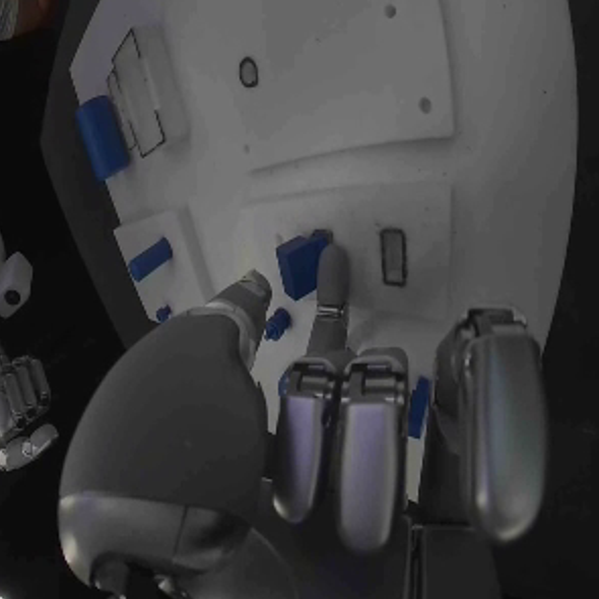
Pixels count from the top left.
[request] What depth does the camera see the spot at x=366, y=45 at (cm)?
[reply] 9.0
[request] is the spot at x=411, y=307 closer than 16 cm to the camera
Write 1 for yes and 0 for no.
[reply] 1
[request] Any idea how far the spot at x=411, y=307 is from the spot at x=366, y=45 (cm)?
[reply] 9.6
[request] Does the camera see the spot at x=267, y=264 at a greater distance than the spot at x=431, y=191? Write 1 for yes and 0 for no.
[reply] 1
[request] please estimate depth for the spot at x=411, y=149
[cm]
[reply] 10.8
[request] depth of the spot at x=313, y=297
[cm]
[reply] 17.5
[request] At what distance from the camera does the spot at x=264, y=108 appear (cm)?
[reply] 12.5
